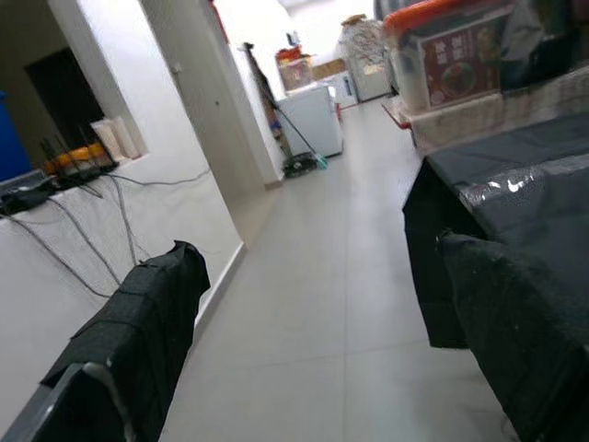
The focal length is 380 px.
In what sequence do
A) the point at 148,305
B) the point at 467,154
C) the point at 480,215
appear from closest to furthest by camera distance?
the point at 148,305 → the point at 480,215 → the point at 467,154

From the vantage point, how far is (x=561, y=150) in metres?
0.529

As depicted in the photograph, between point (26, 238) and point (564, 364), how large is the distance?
1.193 metres

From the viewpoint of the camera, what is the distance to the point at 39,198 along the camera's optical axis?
106.3 cm

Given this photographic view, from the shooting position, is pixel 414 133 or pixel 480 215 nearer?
pixel 480 215

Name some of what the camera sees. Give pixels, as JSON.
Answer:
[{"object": "white appliance", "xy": [308, 115]}, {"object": "grey floor corridor", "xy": [322, 230]}]

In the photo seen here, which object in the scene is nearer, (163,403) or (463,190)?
(163,403)

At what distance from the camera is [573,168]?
1.527ft

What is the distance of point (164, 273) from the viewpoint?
8.3 centimetres

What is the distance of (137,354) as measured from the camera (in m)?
0.066

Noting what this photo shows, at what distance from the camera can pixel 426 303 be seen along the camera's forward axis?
0.859 m

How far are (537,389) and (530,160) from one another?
560 millimetres

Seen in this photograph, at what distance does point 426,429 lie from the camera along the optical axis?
0.949 meters

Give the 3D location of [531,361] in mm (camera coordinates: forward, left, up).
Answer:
(69, -43, -26)

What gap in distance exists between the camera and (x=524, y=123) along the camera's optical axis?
101.4 cm

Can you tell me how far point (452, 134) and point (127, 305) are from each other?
3.676 feet

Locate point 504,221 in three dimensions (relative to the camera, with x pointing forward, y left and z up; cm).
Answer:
(40.7, -22.2, -0.2)

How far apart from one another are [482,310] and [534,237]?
13.20 inches
